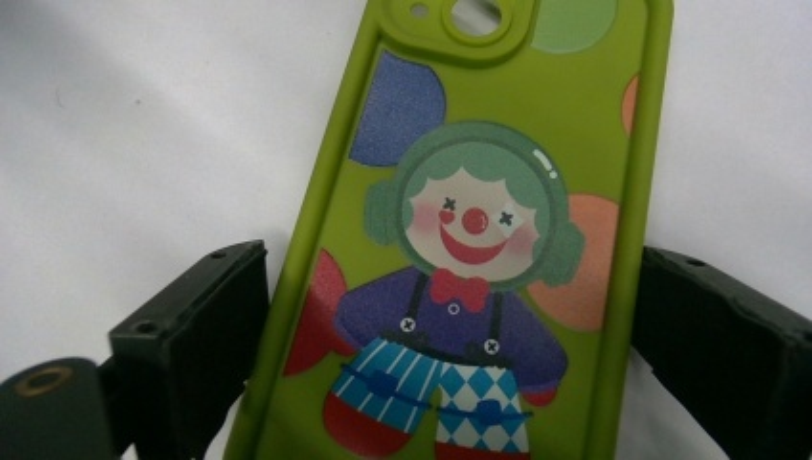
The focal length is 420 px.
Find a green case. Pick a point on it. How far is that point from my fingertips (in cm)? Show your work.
Where the fingertips would meet: at (439, 254), depth ≈ 11.2 cm
Green case: at (443, 349), depth ≈ 8.7 cm
Ahead = object depth - fingertip depth = 8.7 - 11.2 = -2.5 cm
Right of the fingertips ≈ -0.1 cm
Down from the fingertips ≈ 1.9 cm
Total distance = √(ahead² + right² + down²) = √((-2.5)² + (-0.1)² + 1.9²) = 3.1 cm
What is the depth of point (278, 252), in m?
0.105
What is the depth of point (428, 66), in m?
0.102
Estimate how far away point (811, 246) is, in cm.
10.1
